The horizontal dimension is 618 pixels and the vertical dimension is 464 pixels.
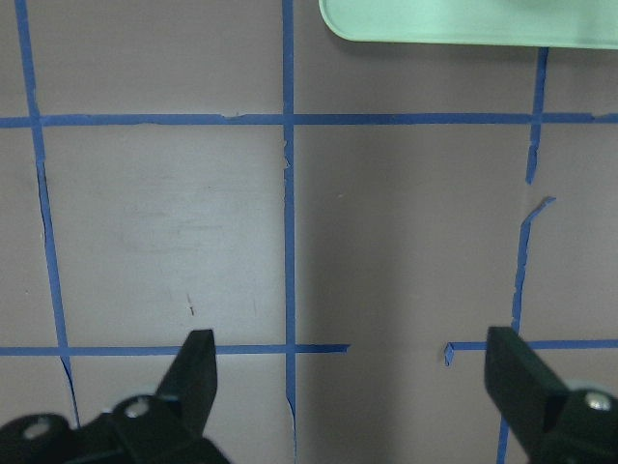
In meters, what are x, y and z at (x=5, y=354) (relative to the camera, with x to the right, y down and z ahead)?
(-0.326, 0.129, 0.470)

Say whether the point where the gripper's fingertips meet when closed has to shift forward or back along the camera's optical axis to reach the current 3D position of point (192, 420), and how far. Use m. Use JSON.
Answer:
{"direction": "back", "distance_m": 0.042}

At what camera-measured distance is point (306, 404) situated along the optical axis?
1.609ft

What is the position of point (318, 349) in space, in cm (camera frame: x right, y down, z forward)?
(0.1, 12.5, 47.7)

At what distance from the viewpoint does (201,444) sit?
8.1cm

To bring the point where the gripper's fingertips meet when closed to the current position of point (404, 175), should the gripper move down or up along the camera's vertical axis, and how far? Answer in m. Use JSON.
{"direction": "up", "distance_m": 0.092}

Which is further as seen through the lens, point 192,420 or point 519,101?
point 519,101

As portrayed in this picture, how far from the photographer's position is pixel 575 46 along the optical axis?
0.412m

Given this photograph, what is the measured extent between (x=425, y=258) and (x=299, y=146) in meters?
0.169

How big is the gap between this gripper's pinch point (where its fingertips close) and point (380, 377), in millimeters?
352

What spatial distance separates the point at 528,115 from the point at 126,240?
0.408 m

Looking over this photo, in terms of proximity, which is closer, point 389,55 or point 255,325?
point 389,55

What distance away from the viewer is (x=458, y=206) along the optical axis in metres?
0.447

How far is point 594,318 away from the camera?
47.6 centimetres

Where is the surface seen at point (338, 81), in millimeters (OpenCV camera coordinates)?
(20, -138, 420)

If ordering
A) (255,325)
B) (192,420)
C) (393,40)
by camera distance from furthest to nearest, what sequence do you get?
(255,325) > (393,40) > (192,420)

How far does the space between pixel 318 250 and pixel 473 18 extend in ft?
0.848

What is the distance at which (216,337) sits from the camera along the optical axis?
47.1cm

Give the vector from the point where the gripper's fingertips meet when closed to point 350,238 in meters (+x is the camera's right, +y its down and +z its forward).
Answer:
(0.022, -0.031, 0.293)

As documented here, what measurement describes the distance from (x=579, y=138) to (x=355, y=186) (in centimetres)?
22.1

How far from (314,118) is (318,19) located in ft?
0.285

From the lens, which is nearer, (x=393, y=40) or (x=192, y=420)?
(x=192, y=420)

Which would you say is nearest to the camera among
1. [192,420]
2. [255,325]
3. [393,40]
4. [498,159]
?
[192,420]

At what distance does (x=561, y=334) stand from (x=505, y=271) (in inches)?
3.85

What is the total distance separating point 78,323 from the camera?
0.464 m

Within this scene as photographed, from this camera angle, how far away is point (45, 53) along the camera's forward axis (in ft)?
1.341

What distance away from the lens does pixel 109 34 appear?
407 millimetres
